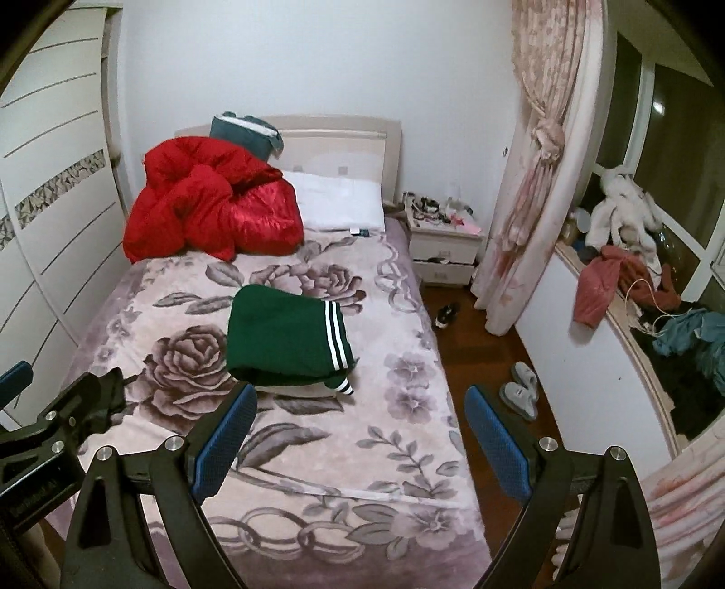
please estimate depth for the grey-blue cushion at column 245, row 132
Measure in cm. 115.6 centimetres.
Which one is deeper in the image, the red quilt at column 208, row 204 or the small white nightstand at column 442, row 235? The small white nightstand.
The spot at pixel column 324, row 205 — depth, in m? 1.356 metres.
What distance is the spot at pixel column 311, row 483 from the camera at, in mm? 521 millimetres.
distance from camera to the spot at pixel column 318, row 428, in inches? 24.8 inches.
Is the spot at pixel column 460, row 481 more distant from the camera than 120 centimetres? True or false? False.
